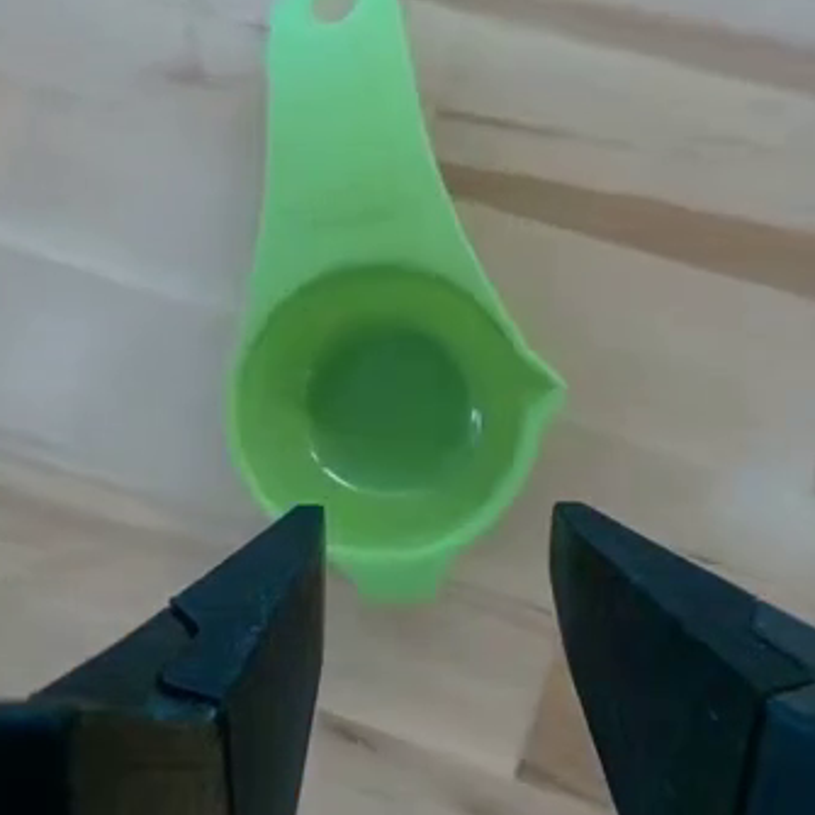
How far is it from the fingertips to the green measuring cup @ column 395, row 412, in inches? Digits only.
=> 3.5
